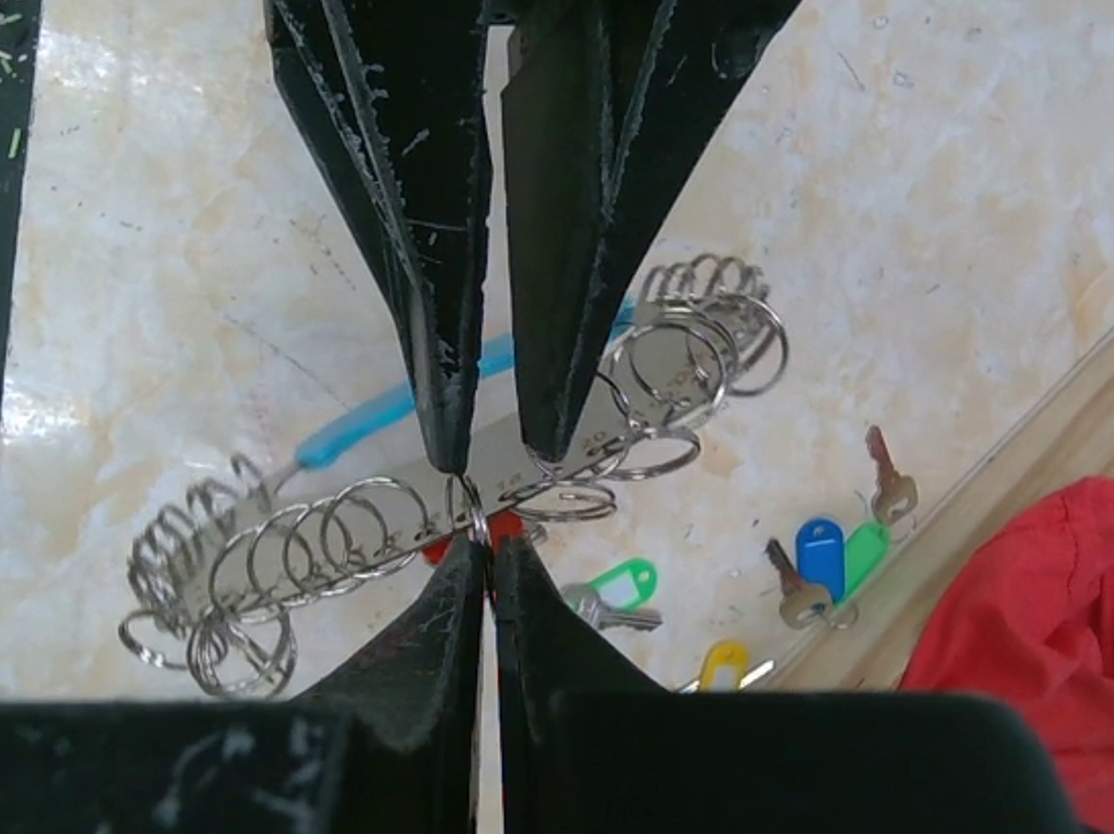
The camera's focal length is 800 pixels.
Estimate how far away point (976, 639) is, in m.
0.33
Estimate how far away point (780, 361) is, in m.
0.34
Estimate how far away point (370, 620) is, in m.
0.32
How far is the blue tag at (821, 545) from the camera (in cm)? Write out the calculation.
True size ≈ 3.2 cm
Edges: (821, 518), (821, 584)
Size in the image = 584 - 518 = 66 px
Distance = focal length * true size / size in the image = 800 * 3.2 / 66 = 38.8 cm
